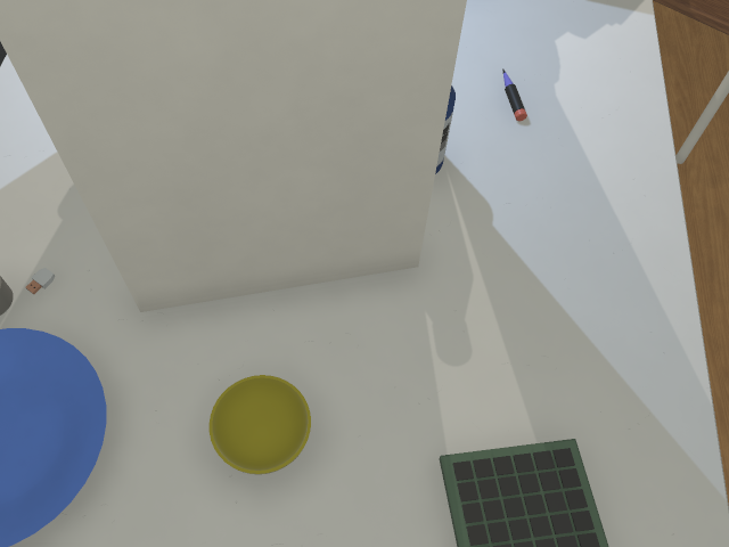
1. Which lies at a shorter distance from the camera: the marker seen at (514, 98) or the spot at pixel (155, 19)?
That would be the spot at pixel (155, 19).
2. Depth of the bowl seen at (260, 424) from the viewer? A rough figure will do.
The bowl seen at (260, 424) sits about 692 millimeters away.
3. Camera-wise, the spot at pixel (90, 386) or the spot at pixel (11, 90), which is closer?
The spot at pixel (90, 386) is nearer the lens.
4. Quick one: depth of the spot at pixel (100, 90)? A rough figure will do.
The depth is 489 millimeters.
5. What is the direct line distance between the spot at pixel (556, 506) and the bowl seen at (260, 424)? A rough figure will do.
I get 283 millimeters.
